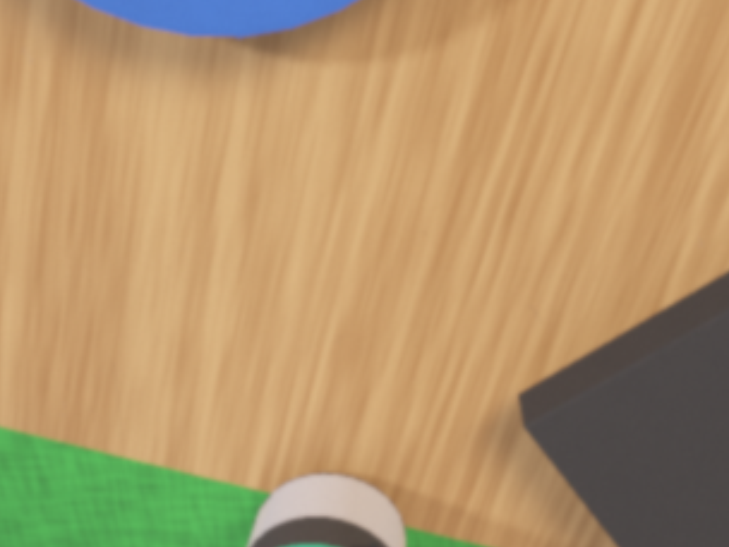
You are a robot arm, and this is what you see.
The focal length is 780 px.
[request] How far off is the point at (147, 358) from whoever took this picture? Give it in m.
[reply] 0.265 meters
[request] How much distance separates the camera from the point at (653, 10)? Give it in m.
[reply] 0.208 meters
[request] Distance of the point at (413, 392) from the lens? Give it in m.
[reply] 0.261 meters
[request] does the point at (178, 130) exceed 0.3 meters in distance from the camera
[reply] no
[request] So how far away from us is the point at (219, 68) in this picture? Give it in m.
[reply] 0.225 meters
